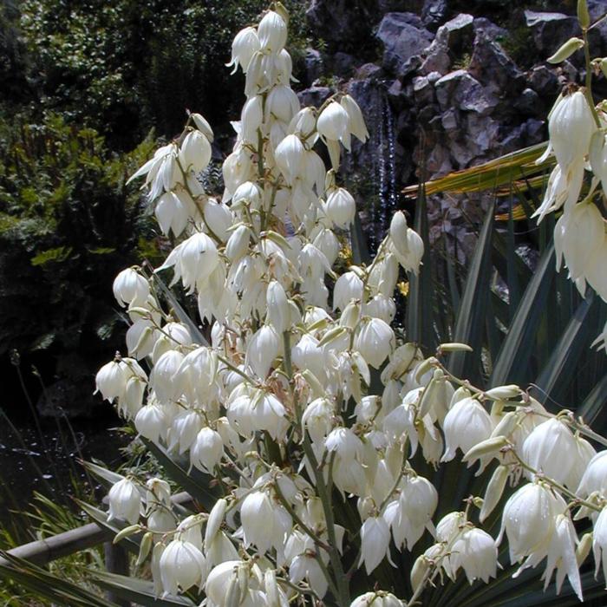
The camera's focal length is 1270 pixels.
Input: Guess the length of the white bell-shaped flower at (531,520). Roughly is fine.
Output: It's about 0.06 m long.
